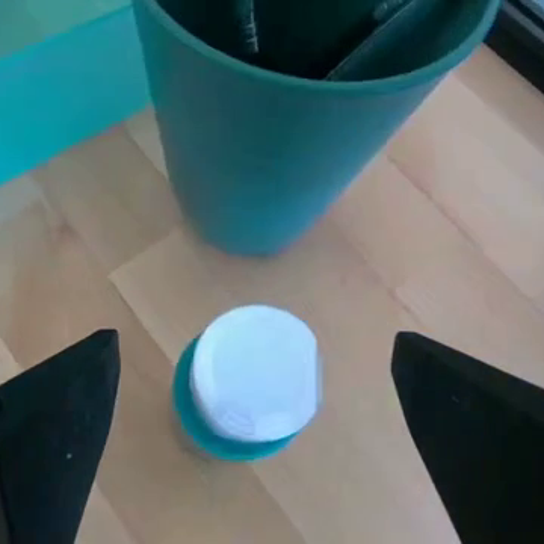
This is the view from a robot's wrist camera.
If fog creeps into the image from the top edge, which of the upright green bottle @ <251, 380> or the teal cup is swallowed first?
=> the teal cup
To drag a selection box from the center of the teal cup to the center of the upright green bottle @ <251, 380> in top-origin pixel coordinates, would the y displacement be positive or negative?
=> positive
